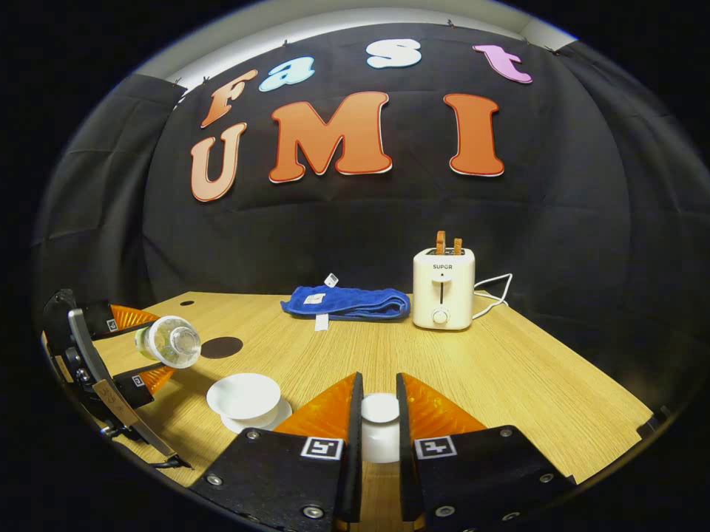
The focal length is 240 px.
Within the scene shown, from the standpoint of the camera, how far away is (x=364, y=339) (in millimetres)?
436

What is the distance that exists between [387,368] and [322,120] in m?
0.74

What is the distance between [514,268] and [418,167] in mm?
413

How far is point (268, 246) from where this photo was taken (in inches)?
29.29

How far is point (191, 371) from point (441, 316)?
0.47 meters

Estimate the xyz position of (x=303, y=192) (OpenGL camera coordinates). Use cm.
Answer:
(-15.6, 24.8, -66.6)

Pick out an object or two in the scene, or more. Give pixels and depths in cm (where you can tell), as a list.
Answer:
- open teacup [245, 396]: 19.4 cm
- table [492, 369]: 26.7 cm
- lid [380, 408]

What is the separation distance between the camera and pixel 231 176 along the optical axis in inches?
27.17

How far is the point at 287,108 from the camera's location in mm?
598

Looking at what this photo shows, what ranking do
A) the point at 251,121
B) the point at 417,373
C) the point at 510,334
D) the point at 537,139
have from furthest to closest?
the point at 251,121, the point at 537,139, the point at 510,334, the point at 417,373

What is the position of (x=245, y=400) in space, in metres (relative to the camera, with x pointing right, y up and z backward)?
(-0.117, -0.154, -0.188)

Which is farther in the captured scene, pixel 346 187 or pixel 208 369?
pixel 346 187

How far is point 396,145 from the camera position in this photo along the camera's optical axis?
1.825ft

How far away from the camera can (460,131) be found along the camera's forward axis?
0.49 metres

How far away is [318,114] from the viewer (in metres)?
0.58

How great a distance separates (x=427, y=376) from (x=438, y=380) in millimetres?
19

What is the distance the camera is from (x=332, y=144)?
0.60 metres

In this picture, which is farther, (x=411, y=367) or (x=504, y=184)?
(x=504, y=184)
